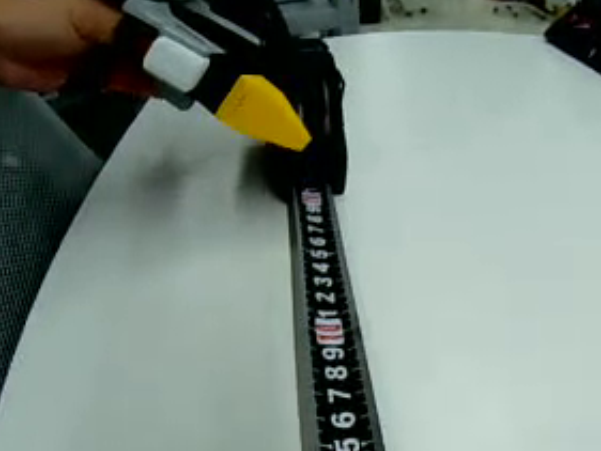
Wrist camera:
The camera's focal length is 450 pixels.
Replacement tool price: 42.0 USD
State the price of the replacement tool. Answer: 42.0 USD
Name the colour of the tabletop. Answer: white
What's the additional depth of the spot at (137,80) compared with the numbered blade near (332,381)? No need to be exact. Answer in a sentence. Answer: The depth of the spot at (137,80) exceeds that of the numbered blade near (332,381) by 114 mm.
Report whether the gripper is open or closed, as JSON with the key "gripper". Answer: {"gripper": "closed"}
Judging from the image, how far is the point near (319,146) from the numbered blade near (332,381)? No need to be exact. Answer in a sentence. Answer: Measured in 3D, the distance from the point near (319,146) to the numbered blade near (332,381) is 143 mm.
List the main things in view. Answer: tape measure, white table, hand or arm, gripper, grey mesh surface
